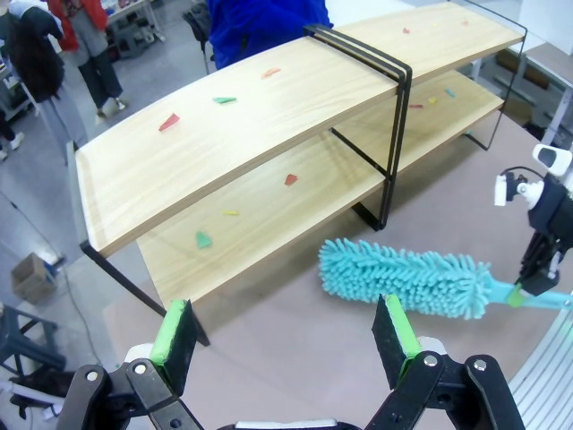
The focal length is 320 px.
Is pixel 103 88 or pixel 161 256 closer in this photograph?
pixel 161 256

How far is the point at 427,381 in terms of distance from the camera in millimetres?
83

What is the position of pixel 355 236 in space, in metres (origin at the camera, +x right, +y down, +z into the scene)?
(0.139, 0.034, 0.642)

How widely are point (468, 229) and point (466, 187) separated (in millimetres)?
118

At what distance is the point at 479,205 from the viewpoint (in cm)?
64.3

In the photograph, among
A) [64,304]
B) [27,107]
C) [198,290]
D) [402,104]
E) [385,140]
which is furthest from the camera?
[27,107]

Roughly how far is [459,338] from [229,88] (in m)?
0.552

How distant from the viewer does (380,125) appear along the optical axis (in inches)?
23.02

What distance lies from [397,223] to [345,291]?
213mm

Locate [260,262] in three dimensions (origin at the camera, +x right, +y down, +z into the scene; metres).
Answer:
(-0.038, 0.062, 0.464)

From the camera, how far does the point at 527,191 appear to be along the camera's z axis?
1.038ft

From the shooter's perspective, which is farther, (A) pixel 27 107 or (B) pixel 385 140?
(A) pixel 27 107

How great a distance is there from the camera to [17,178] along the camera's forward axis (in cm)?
234.7

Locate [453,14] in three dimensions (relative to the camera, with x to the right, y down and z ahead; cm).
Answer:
(33.9, -41.6, 50.4)

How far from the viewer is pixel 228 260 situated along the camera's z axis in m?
0.465

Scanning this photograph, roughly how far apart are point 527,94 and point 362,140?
226.8 centimetres

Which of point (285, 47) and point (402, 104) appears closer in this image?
point (402, 104)

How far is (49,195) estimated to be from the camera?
211.5 centimetres

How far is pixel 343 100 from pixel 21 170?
3.384m

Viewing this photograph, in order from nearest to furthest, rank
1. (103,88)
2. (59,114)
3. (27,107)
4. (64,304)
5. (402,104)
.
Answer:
(402,104), (64,304), (59,114), (103,88), (27,107)

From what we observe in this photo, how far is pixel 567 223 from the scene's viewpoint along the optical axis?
274 mm

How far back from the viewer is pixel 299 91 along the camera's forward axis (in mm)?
373

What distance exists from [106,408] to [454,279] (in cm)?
44.2
